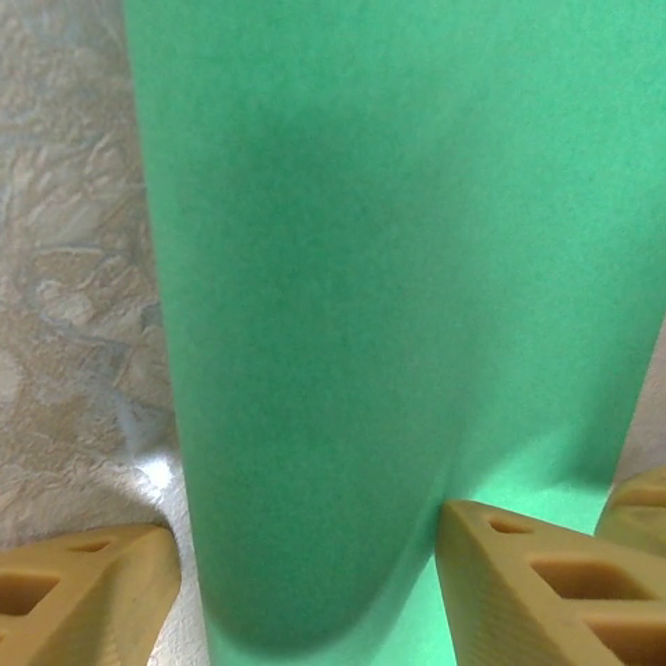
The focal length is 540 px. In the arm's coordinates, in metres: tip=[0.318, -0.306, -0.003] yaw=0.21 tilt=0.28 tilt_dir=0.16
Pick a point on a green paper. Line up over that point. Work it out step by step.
Green paper: pixel (425, 204)
Where the gripper would land: (290, 526)
Error right in the picture ≈ 0.017 m
Error up in the picture ≈ 0.057 m
Picture right, in the arm's axes = (cos(yaw), sin(yaw)) = (cos(0.21), sin(0.21)) = (0.978, 0.208)
Picture up, in the arm's axes = (-sin(yaw), cos(yaw)) = (-0.208, 0.978)
Move = error right · picture right + error up · picture up = 0.017 · (0.978, 0.208) + 0.057 · (-0.208, 0.978) = (0.005, 0.059) m
New position = tip + move = (0.318, -0.306) + (0.005, 0.059) = (0.323, -0.247) m
Length of the move = √(0.005² + 0.059²) = 0.059 m
Lined up already (within 0.02 m)? 0.059 ≥ 0.02, so no
